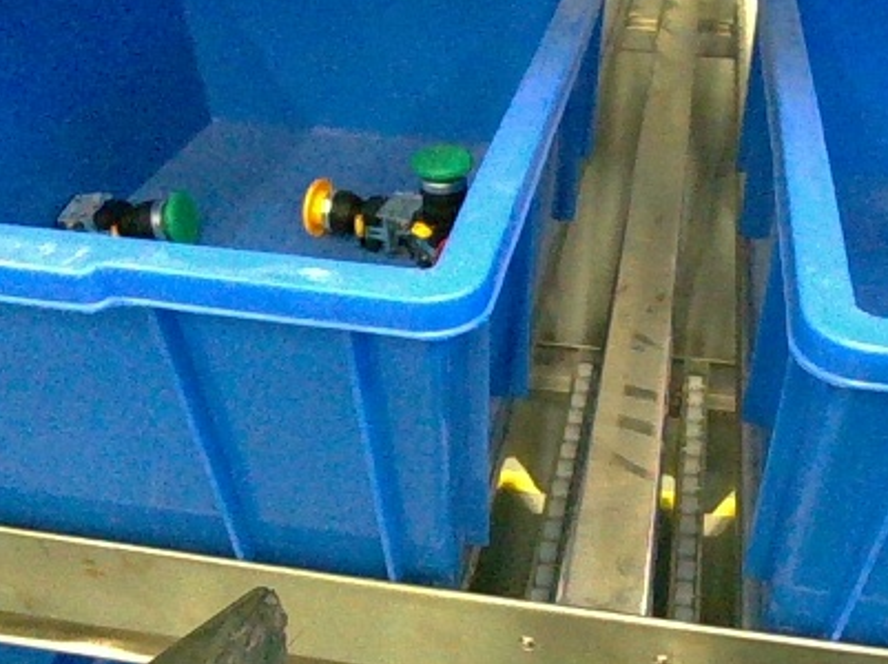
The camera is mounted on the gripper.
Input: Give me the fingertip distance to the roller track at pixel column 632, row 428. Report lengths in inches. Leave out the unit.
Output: 12.8
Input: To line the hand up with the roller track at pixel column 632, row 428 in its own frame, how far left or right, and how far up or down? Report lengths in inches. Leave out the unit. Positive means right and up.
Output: 0.9, -5.5
